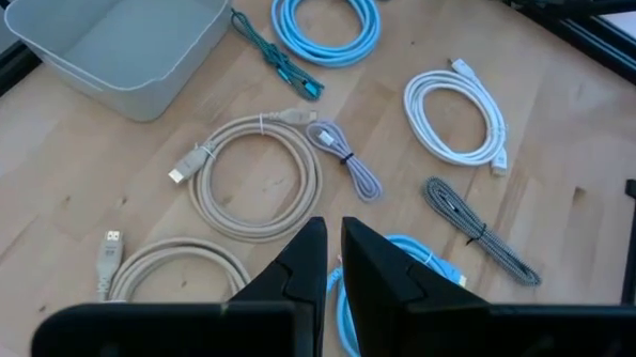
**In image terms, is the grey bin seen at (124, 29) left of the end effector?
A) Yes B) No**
A) Yes

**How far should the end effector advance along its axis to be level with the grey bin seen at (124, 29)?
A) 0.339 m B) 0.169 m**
A) 0.339 m

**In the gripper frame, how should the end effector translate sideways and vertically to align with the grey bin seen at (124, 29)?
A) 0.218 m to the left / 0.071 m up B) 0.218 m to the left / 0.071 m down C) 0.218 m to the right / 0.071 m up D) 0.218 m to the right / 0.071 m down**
A) 0.218 m to the left / 0.071 m up

